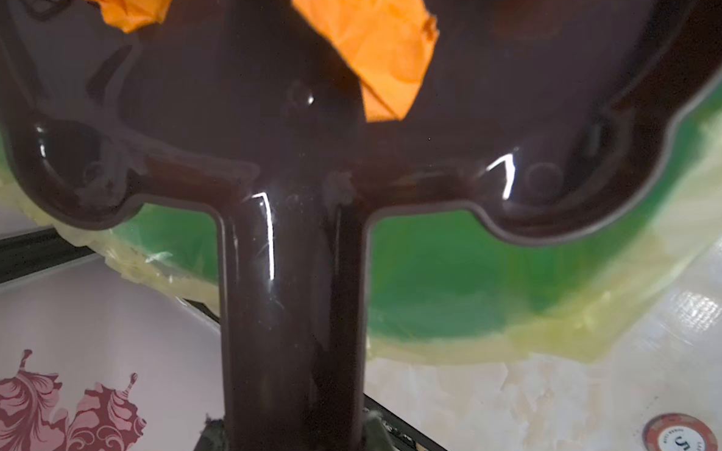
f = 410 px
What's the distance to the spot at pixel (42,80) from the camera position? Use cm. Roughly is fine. approx. 8 cm
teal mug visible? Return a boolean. false
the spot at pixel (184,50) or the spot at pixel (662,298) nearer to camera the spot at pixel (184,50)
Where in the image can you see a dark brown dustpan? (265,118)
